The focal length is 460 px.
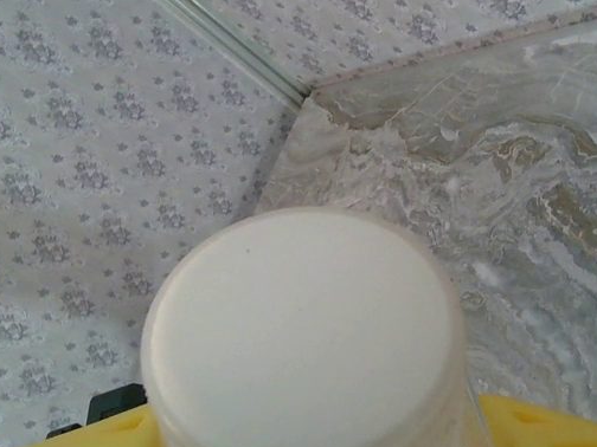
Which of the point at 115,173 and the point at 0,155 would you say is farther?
the point at 115,173

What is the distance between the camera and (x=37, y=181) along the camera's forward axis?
2.095 feet

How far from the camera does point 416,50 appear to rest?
60.9cm

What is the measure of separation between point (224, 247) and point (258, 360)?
2.5 centimetres

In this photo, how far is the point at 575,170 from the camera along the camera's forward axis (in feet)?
1.217

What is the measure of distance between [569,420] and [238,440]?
0.182 feet

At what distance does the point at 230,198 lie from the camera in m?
0.803

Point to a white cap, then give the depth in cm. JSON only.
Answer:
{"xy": [303, 344], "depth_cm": 6.2}

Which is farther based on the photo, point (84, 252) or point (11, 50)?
point (84, 252)

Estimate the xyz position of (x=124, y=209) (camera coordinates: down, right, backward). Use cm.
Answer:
(-2.0, -25.7, -70.7)

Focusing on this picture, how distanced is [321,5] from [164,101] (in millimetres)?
279

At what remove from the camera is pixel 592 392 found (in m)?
0.289

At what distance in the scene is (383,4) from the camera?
561 millimetres

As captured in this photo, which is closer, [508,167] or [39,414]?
[508,167]

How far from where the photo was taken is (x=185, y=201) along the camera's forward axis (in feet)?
2.488

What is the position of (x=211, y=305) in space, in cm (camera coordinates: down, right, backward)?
(1.2, -1.2, -6.6)

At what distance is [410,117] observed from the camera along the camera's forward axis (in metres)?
0.565
